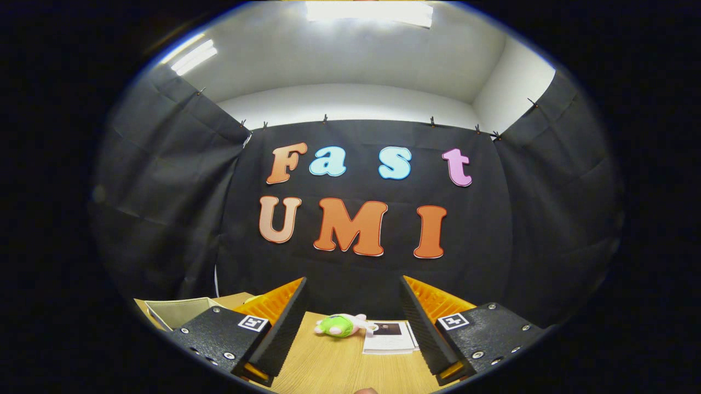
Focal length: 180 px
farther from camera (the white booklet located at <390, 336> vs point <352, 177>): Point <352, 177>
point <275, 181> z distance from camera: 1041 mm
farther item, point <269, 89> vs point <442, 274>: Point <269, 89>
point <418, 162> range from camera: 981 mm
